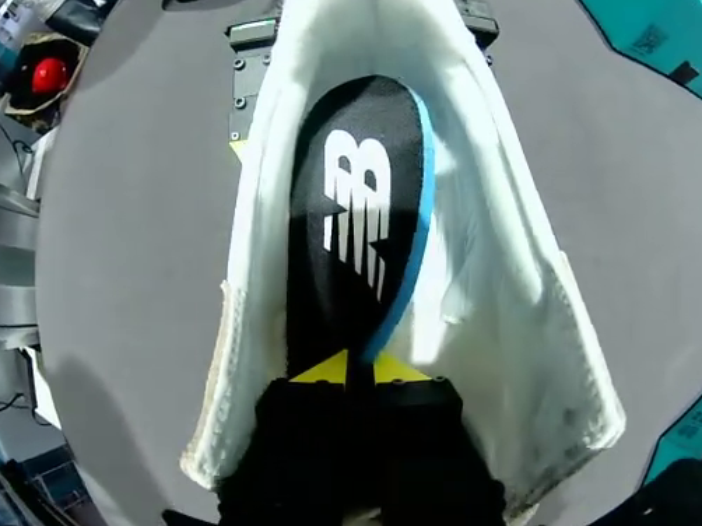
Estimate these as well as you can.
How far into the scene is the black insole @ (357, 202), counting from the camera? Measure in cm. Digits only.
10.8
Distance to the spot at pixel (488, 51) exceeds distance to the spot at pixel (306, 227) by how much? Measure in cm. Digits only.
4.7
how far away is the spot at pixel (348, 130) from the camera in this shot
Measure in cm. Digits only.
10.3
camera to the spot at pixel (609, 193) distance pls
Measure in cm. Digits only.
14.7
